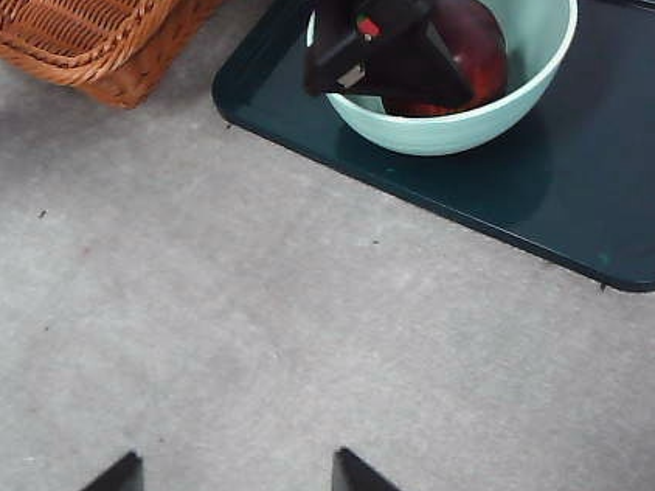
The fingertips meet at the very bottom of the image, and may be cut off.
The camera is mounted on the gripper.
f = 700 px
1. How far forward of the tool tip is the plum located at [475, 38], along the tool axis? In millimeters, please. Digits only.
232
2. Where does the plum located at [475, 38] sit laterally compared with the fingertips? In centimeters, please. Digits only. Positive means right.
10.7
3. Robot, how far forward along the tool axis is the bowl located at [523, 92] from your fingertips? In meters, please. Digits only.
0.203
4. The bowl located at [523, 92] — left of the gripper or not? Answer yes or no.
No
